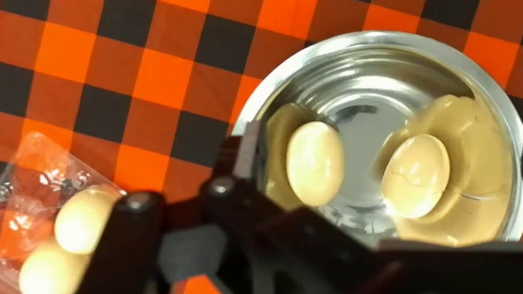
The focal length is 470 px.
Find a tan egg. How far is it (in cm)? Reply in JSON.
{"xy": [314, 146], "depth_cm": 35.2}
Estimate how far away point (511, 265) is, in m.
0.093
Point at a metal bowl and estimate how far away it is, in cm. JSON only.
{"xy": [365, 77], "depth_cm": 35.7}
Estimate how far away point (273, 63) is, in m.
0.372
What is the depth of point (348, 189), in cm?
38.3
